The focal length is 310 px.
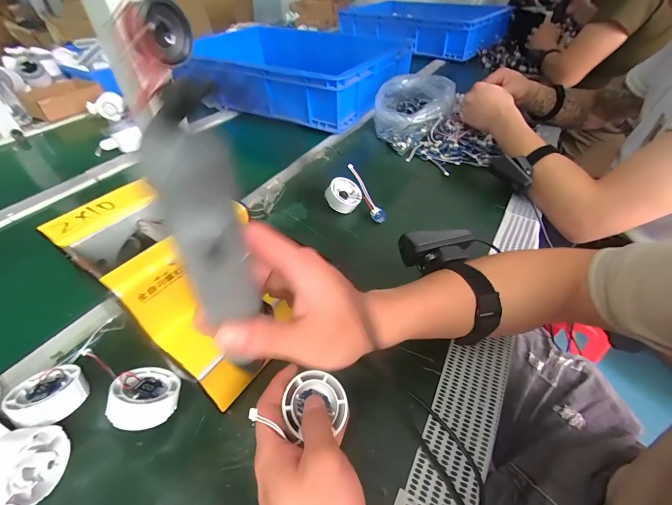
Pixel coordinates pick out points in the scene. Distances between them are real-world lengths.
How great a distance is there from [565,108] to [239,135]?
2.666 ft

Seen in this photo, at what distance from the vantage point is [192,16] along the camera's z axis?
1867 mm

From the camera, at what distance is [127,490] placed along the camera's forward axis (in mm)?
252

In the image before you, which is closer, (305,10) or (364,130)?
(364,130)

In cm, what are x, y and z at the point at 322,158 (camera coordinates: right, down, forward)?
(-2.7, -18.7, 61.8)

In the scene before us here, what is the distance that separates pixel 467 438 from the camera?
0.271 meters

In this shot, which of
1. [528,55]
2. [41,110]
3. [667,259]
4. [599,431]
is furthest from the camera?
[528,55]

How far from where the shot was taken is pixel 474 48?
1.157 metres

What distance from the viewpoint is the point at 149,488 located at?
25.1 centimetres

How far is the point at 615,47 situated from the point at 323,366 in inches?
47.59

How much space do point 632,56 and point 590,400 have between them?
3.358 ft

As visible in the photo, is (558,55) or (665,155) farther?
(558,55)

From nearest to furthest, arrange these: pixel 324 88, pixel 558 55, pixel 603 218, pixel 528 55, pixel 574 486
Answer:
pixel 574 486 < pixel 603 218 < pixel 324 88 < pixel 558 55 < pixel 528 55

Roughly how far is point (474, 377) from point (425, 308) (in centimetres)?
10.3

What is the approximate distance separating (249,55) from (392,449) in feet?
4.236

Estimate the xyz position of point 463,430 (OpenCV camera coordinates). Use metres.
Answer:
(0.113, 0.157, 0.274)

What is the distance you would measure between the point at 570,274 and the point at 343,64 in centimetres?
108.8

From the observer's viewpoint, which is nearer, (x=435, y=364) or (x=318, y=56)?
(x=435, y=364)

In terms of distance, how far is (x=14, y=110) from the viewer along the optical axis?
770 millimetres

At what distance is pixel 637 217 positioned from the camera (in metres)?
0.434

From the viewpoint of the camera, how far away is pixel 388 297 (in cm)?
25.5

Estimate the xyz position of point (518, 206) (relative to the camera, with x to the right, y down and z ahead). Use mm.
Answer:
(313, -79, 531)

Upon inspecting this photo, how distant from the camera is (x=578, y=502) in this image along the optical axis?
0.331 meters
